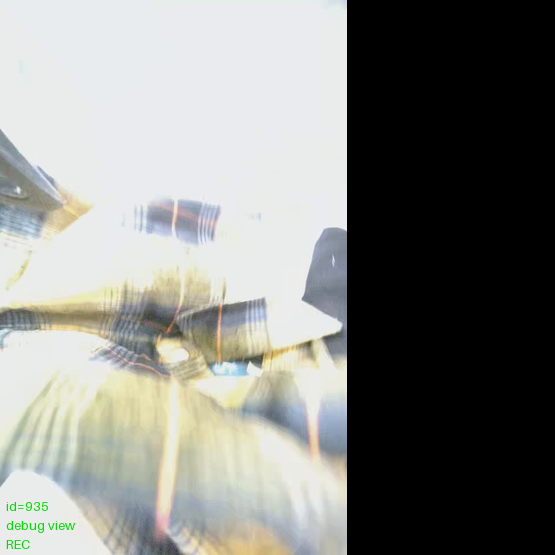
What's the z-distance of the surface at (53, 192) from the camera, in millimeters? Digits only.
83
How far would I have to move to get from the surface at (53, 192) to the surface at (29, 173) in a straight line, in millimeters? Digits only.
14
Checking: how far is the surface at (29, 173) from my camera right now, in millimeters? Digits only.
69
